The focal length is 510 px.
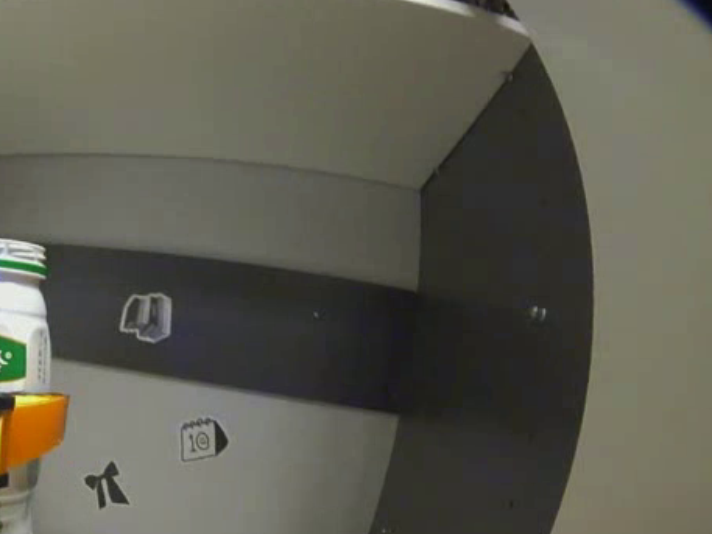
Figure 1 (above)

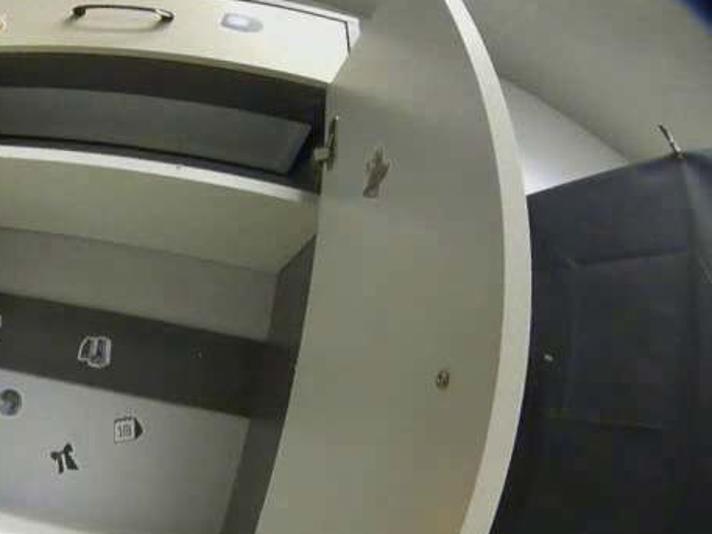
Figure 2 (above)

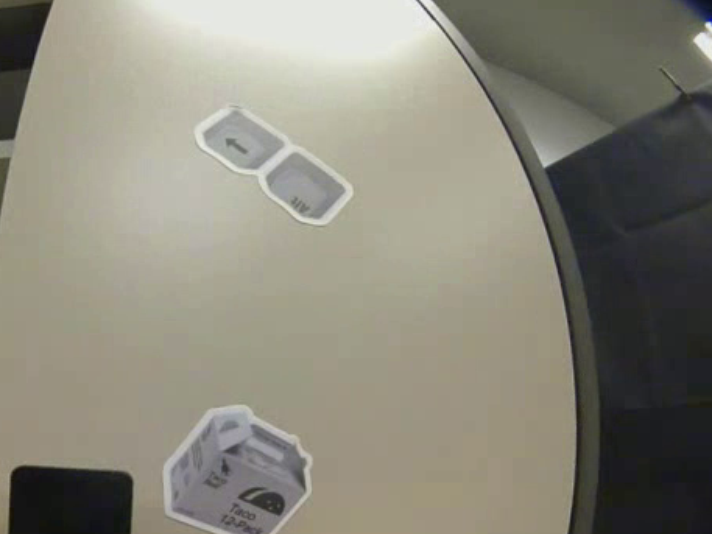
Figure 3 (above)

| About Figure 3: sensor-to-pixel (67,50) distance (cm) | 18 |
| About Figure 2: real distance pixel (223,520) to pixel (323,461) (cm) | 38 |
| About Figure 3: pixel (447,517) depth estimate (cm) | 16 |
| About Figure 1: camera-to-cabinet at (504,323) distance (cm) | 27 |
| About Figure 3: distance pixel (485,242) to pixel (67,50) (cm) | 20 |
